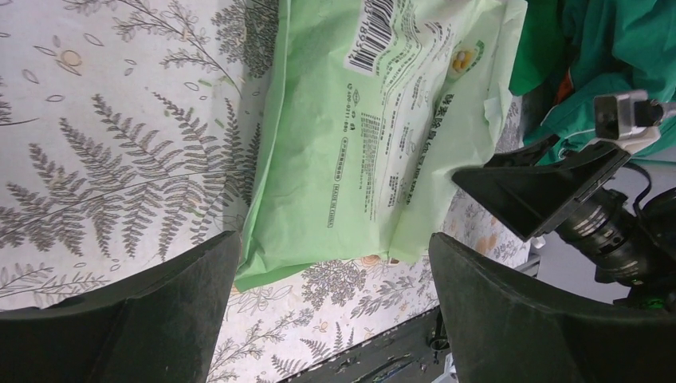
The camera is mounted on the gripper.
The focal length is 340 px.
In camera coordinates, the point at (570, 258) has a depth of 71.5 centimeters.
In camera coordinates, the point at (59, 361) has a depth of 5.5 centimeters.
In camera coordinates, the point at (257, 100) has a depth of 23.9 centimeters.
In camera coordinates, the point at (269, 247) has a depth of 22.2 centimeters.
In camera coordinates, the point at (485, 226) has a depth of 52.9 centimeters.
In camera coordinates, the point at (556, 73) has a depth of 54.5 centimeters.
